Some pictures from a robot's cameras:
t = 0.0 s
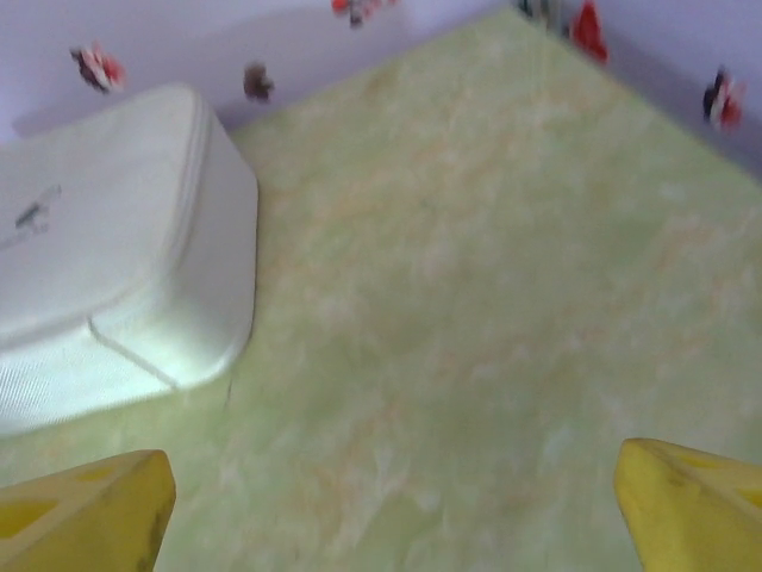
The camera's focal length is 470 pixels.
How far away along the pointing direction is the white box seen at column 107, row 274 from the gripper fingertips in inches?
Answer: 6.7 in.
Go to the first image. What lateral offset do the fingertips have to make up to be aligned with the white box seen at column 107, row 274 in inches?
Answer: 6.3 in left.
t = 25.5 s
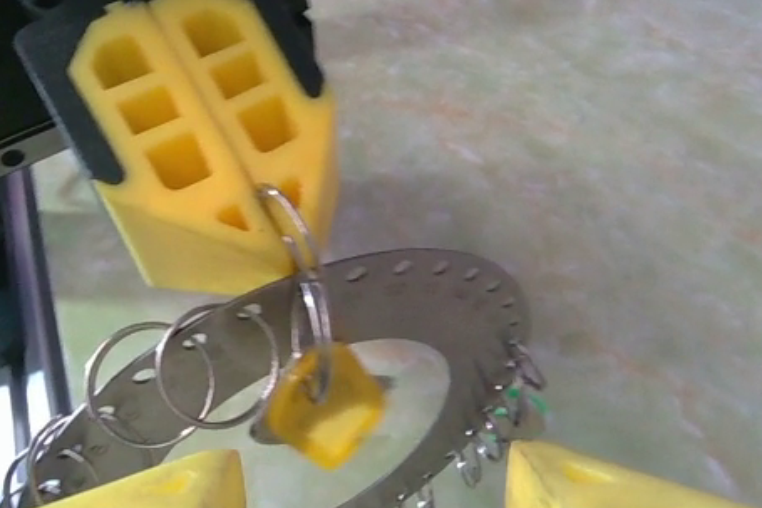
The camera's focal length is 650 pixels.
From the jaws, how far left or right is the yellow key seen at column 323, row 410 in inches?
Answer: 0.4 in left.
